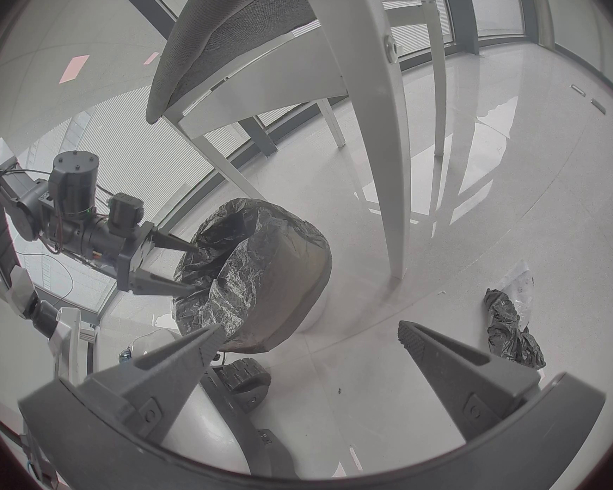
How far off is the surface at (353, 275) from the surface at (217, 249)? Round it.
Around 29 cm, point to point.
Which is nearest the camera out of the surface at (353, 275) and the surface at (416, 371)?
Pretty sure it's the surface at (416, 371).
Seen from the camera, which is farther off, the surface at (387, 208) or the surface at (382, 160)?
That would be the surface at (387, 208).
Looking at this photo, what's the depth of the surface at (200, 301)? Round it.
Around 25 cm.
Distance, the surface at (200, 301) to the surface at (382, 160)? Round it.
It comes to 29 cm.
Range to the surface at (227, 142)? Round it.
About 83 cm from the camera.
